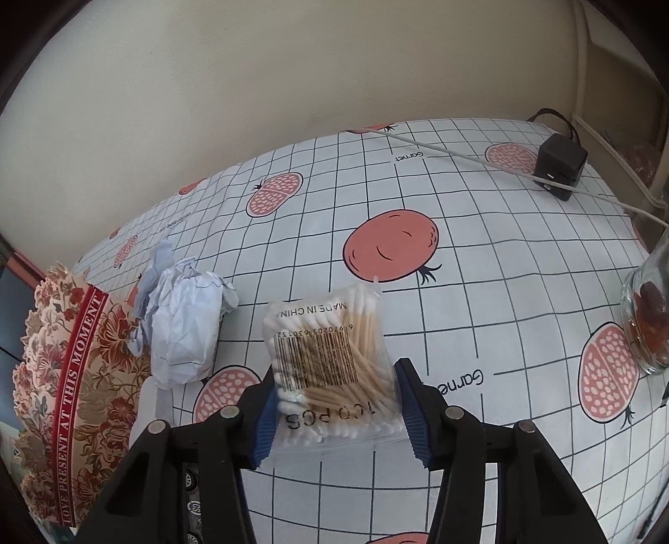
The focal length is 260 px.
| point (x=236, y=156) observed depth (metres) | 0.369 |
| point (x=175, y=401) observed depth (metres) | 0.162 |
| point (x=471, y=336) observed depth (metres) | 0.131 |
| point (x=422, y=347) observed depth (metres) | 0.137 |
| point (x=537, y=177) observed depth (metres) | 0.155 |
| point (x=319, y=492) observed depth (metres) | 0.111 |
